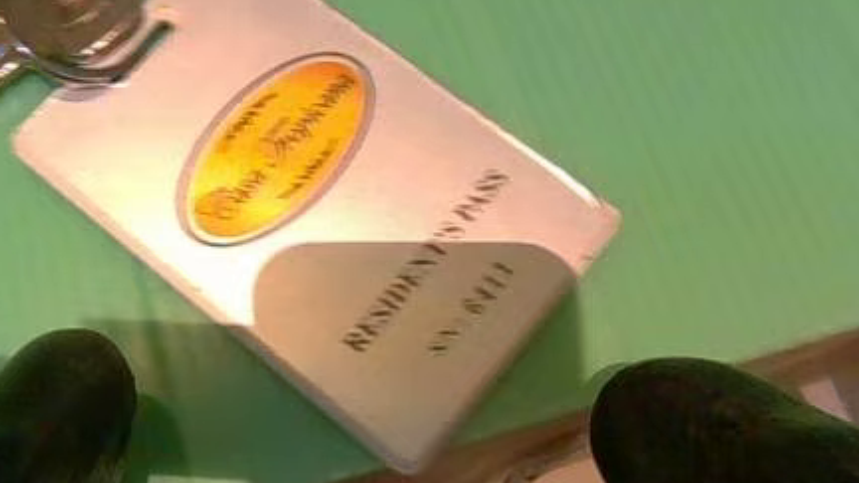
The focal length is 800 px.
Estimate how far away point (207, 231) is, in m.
0.13
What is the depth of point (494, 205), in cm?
12.4
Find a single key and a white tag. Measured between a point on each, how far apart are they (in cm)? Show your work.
Single key: at (14, 30), depth ≈ 13.2 cm
White tag: at (323, 179), depth ≈ 12.7 cm
Difference across the image ≈ 5.7 cm
Depth difference = 13.2 - 12.7 = 0.5 cm
Distance = √(difference across the image² + depth difference²) = √(5.7² + 0.5²) = 5.7 cm
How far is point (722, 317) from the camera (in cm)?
11.9
